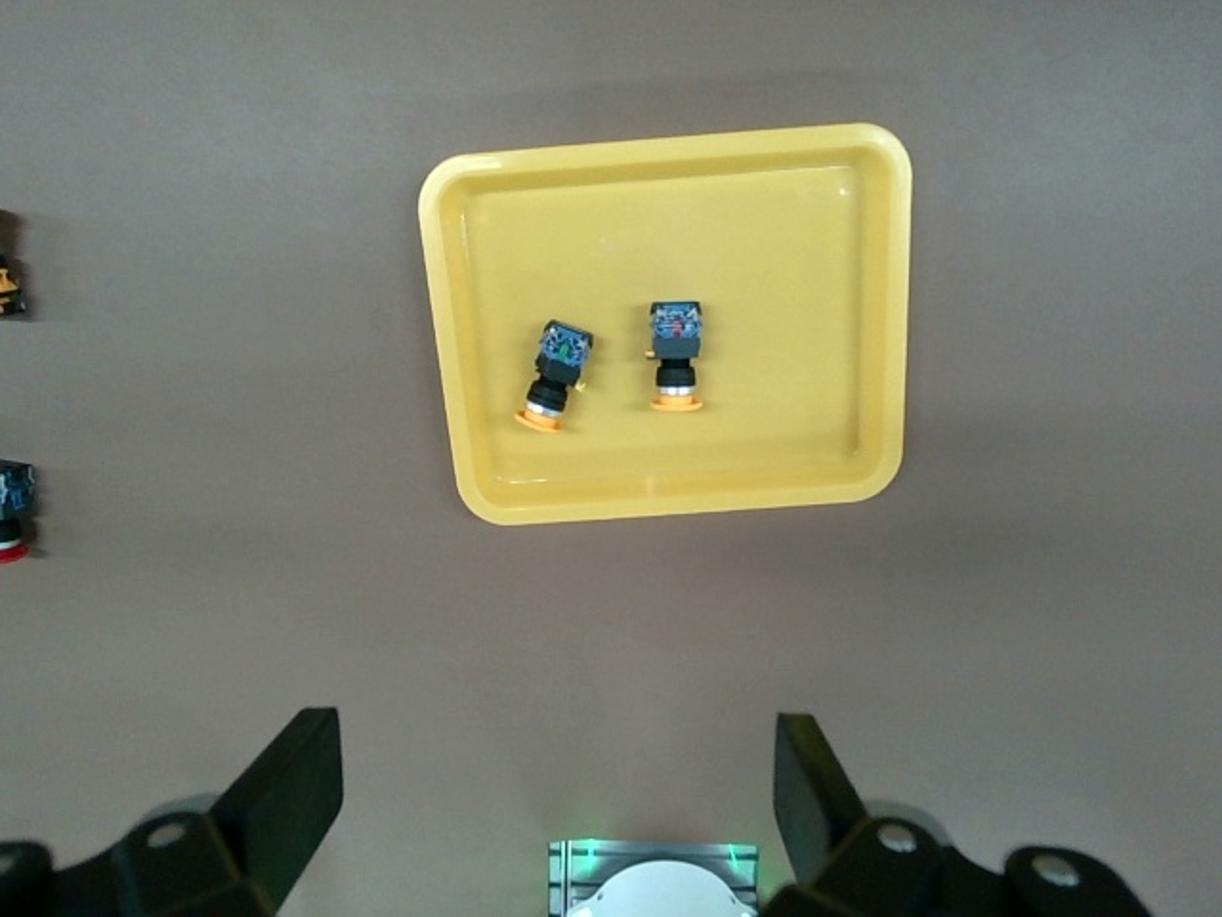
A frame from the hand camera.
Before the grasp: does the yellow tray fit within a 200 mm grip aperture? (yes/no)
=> no
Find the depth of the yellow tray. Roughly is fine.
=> Close to 536 mm.
